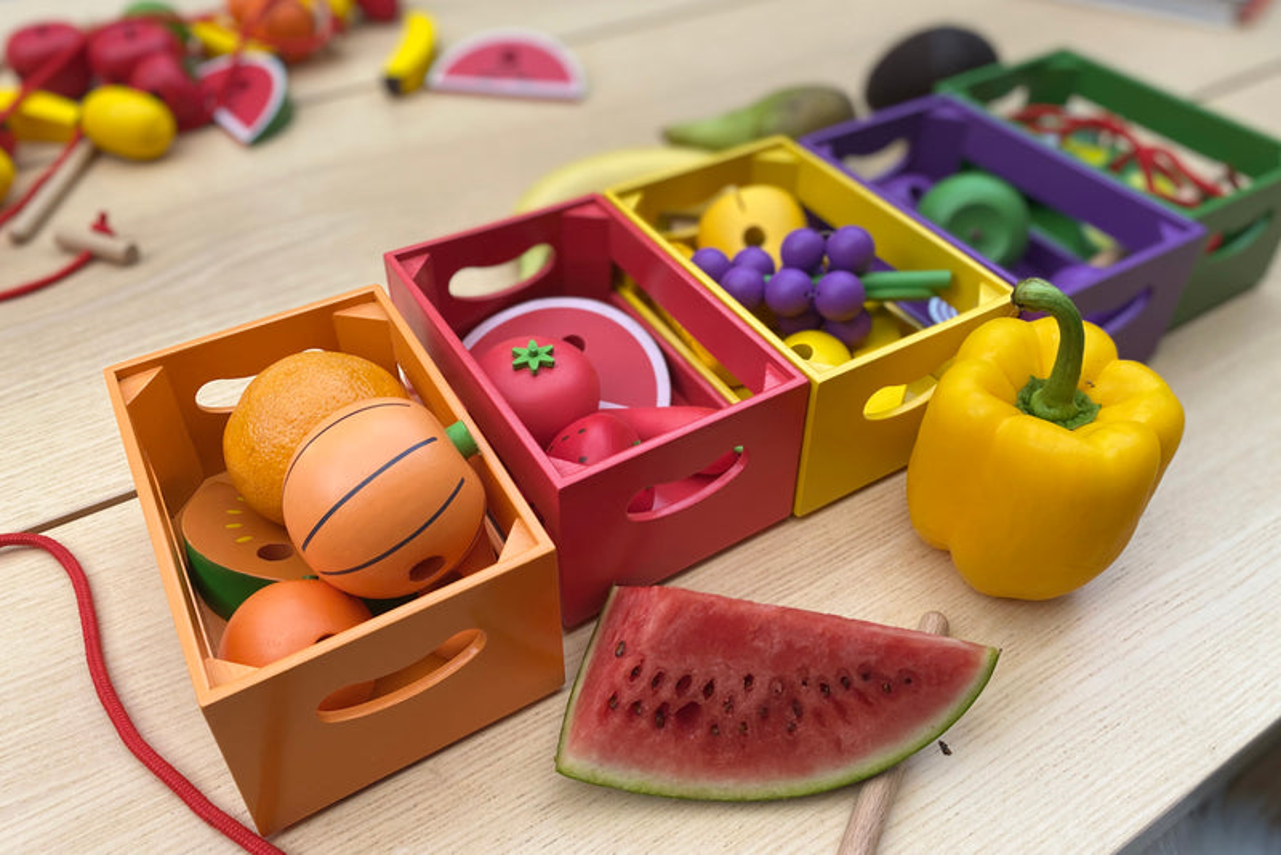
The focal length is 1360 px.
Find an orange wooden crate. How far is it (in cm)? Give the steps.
Location: (394, 647)
Edge pixels: (212, 335), (428, 753)
Apparent span = sqrt((428 - 212)^2 + (753 - 335)^2) = 471 px
Real span: about 13.4 cm
Depth = focal length * real span / apparent span = 1360 * 13.4 / 471 = 38.7 cm
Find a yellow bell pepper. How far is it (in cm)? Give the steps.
Location: (1040, 452)
Edge pixels: (991, 593), (1081, 321)
Apparent span = sqrt((1081 - 991)^2 + (593 - 321)^2) = 287 px
Real span: about 8.9 cm
Depth = focal length * real span / apparent span = 1360 * 8.9 / 287 = 42.2 cm
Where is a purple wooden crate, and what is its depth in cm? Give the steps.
Location: (1052, 200)
Edge pixels: (841, 124), (1180, 290)
Apparent span = sqrt((1180 - 841)^2 + (290 - 124)^2) = 377 px
Real span: about 15.9 cm
Depth = focal length * real span / apparent span = 1360 * 15.9 / 377 = 57.4 cm
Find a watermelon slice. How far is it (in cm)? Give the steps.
Location: (754, 698)
Edge pixels: (569, 705), (982, 689)
Apparent span = sqrt((982 - 569)^2 + (705 - 689)^2) = 413 px
Real span: about 12.3 cm
Depth = focal length * real span / apparent span = 1360 * 12.3 / 413 = 40.5 cm
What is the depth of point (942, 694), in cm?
40.2
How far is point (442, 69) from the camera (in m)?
0.732
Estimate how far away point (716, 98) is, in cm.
72.4
